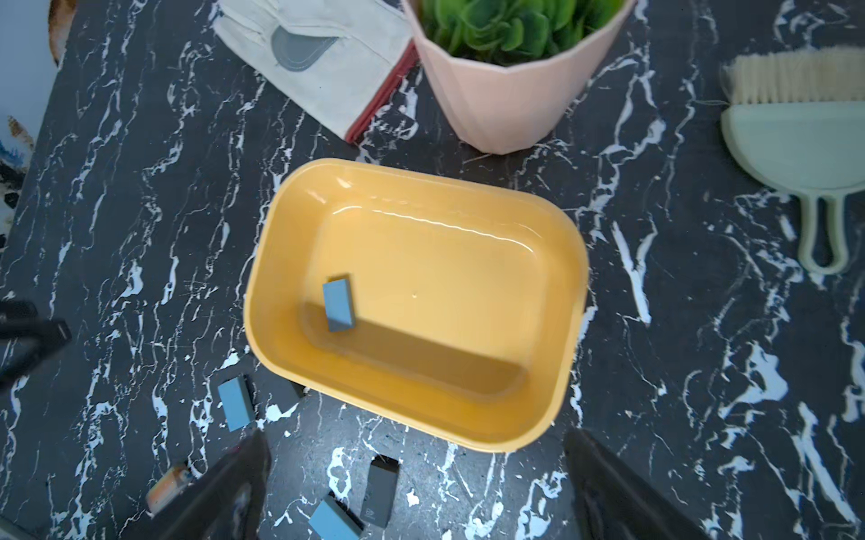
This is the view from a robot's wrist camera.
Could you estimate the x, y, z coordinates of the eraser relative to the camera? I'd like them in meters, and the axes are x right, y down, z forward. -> [-0.076, 0.026, 0.282]
